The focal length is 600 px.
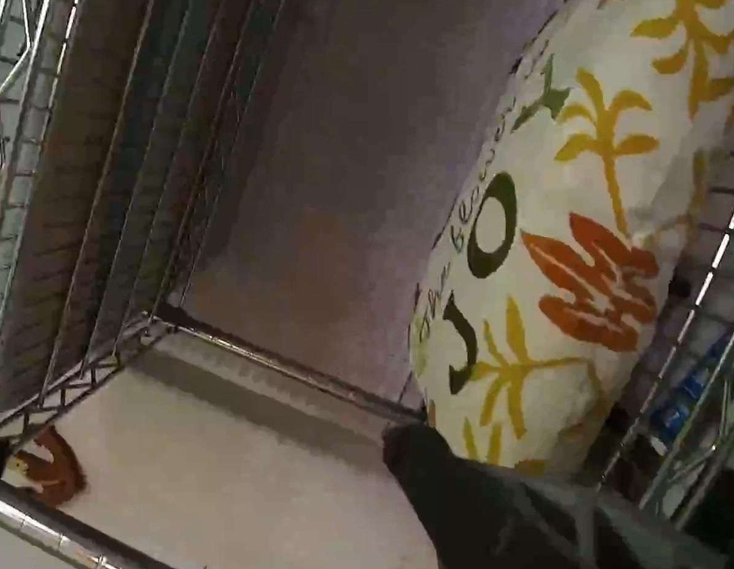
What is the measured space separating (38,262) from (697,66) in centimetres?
38.4

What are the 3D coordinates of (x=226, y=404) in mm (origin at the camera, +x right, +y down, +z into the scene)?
(-188, 172, 831)

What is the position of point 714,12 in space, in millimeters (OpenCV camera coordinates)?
(156, -118, 268)

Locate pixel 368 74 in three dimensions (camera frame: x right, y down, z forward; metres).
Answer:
(0.010, -0.282, 0.819)

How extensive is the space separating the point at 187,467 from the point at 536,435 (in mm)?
663

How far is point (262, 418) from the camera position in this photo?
833mm

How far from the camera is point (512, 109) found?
14.77 inches

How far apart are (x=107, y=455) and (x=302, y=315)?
373 mm

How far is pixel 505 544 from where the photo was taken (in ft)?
0.292

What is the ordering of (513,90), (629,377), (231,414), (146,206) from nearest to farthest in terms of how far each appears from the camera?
1. (629,377)
2. (513,90)
3. (146,206)
4. (231,414)

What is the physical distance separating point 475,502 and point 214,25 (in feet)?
1.771

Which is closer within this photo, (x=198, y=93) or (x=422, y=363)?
(x=422, y=363)

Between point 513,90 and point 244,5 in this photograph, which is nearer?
point 513,90

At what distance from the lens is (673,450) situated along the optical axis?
0.280 meters

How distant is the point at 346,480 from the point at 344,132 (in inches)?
19.03

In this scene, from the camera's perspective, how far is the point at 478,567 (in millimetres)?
94

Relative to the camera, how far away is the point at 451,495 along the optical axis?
10.1cm

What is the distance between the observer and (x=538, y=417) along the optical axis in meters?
0.311

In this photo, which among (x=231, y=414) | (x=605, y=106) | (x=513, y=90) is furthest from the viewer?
(x=231, y=414)

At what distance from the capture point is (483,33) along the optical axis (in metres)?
0.807

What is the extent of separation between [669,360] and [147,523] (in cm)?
79.2

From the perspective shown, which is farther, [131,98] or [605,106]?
[131,98]

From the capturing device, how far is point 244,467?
84.5 centimetres
